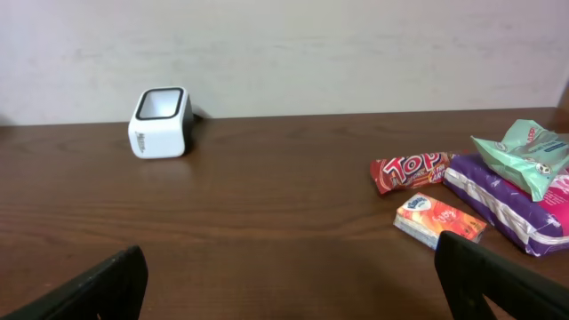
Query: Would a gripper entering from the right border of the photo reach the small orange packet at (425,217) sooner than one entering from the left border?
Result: yes
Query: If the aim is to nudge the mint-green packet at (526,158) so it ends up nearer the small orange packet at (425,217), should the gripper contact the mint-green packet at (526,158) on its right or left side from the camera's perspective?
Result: right
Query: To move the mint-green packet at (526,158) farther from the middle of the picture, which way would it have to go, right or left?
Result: right
